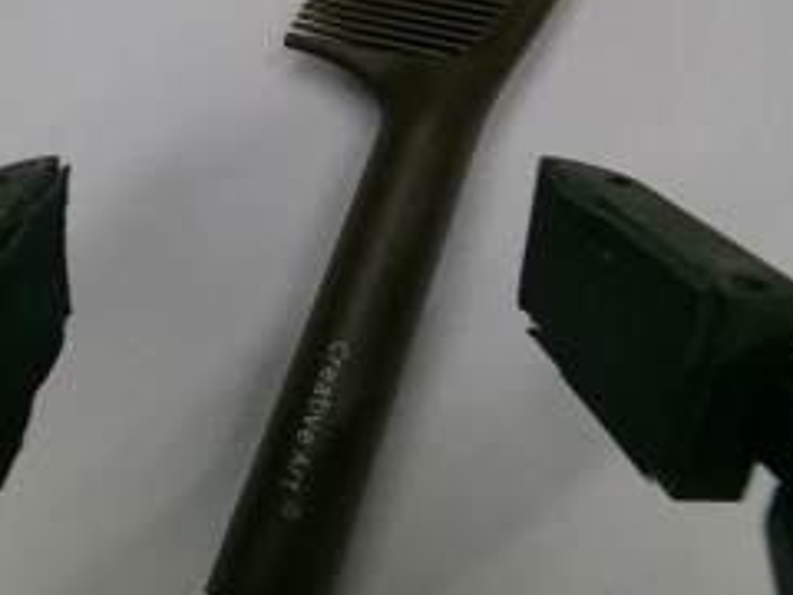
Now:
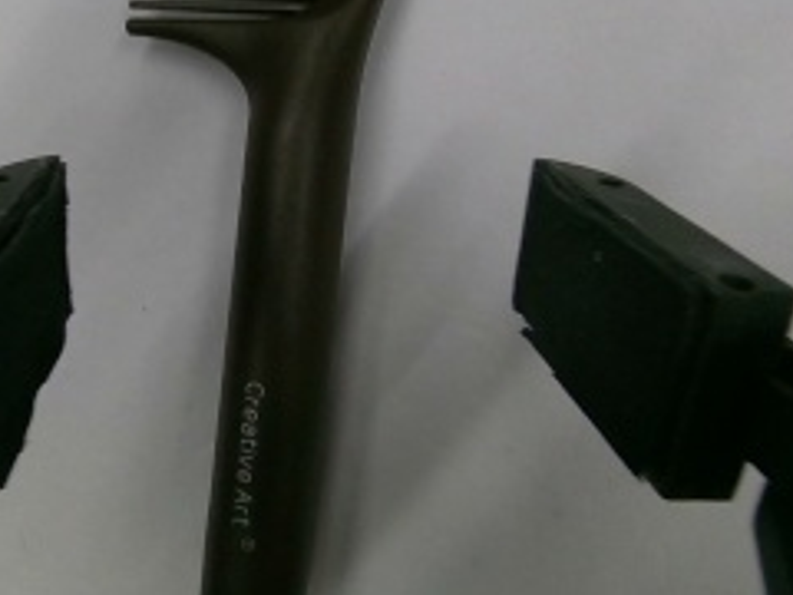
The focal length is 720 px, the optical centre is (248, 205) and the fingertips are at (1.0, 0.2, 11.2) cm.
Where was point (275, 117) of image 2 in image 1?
[403, 136]
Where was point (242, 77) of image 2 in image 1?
[380, 99]
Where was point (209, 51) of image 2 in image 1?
[355, 73]
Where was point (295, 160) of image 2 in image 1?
[413, 173]
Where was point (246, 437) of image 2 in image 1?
[317, 397]
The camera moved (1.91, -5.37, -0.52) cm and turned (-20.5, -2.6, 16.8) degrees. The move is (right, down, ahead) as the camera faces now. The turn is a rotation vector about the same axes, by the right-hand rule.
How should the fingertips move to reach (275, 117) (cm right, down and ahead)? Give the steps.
Match in image 1: (403, 136)
Lens distortion: small
Without the rotation = (403, 136) rotated by (20.5, 2.6, -16.8) degrees = (387, -200)
Parallax in y = -200 - 117 = -317 px
Pixels from centre = -200 - 205 = -405 px
Depth = (focal length × move down - pixels from centre × move ahead) / parallax = (720 × (-5.37) - (-405) × (-0.52)) / (-317) = (-3866.4 - 210.6) / (-317) = -4077 / (-317) = 12.9 cm
Right of the camera = (x - centre x) × depth / focal length = (275 - 248) × 12.9 / 720 = 0.5 cm
Down from the camera = (y - centre y) × depth / focal length = (117 - 205) × 12.9 / 720 = -1.6 cm
Offset = (right, down, depth) - fingertips = (0.5, -1.6, 12.9) - (1.0, 0.2, 11.2) = (-0.5, -1.8, 1.7) cm
Between the fingers? no
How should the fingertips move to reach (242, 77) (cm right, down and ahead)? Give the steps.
Match in image 1: (380, 99)
Lens distortion: small
Without the rotation = (380, 99) rotated by (20.5, 2.6, -16.8) degrees = (351, -237)
Parallax in y = -237 - 77 = -314 px
Pixels from centre = -237 - 205 = -442 px
Depth = (focal length × move down - pixels from centre × move ahead) / parallax = (720 × (-5.37) - (-442) × (-0.52)) / (-314) = (-3866.4 - 229.84) / (-314) = -4096.24 / (-314) = 13.0 cm
Right of the camera = (x - centre x) × depth / focal length = (242 - 248) × 13.0 / 720 = -0.1 cm
Down from the camera = (y - centre y) × depth / focal length = (77 - 205) × 13.0 / 720 = -2.3 cm
Offset = (right, down, depth) - fingertips = (-0.1, -2.3, 13.0) - (1.0, 0.2, 11.2) = (-1.1, -2.5, 1.8) cm
Between the fingers? no
